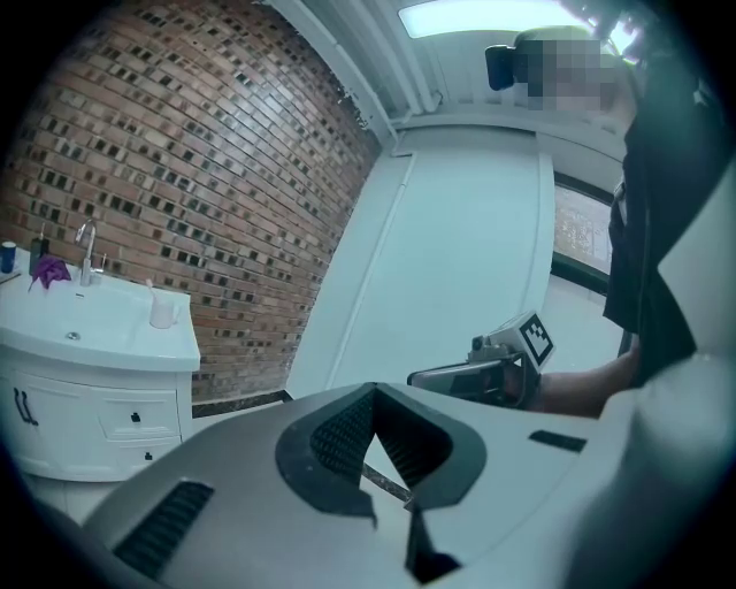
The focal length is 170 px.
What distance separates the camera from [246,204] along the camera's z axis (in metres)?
0.723

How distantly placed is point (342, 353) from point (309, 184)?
3.735 ft

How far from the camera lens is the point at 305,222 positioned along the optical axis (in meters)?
1.054

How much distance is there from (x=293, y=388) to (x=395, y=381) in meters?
0.894

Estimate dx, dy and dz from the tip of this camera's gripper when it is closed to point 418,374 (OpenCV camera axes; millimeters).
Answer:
(47, 39, 83)

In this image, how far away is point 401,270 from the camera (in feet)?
3.465

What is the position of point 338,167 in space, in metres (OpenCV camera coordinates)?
(-0.240, -0.953, 1.090)

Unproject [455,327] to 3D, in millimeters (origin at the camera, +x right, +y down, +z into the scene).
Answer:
(442, 158, 849)

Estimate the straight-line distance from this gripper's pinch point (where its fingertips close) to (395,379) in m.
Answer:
0.943

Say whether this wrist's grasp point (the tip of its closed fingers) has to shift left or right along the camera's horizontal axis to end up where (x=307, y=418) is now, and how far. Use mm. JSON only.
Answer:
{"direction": "left", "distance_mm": 35}

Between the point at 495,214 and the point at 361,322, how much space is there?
1.058 meters

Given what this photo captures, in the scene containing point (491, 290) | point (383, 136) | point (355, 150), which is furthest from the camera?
point (383, 136)

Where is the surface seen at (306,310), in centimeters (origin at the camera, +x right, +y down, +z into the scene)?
(-50.7, 10.1, 130.7)

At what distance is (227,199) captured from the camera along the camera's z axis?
2.082ft

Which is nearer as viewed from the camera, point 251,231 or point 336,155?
point 251,231

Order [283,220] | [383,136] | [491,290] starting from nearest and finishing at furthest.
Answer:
[491,290]
[283,220]
[383,136]

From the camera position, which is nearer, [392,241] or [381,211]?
[392,241]

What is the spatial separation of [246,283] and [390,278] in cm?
85.8

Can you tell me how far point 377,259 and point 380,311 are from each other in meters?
0.351

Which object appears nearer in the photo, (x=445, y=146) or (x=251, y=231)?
(x=251, y=231)

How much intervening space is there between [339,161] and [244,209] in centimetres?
77.5

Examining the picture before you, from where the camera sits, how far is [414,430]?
66 millimetres

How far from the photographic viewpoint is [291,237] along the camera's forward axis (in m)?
1.012

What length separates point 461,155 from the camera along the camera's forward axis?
0.993m

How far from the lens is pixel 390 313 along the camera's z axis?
1037mm

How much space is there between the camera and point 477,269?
0.845 metres

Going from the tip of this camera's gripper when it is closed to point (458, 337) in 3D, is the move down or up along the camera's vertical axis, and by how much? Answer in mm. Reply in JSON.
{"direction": "down", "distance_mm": 156}
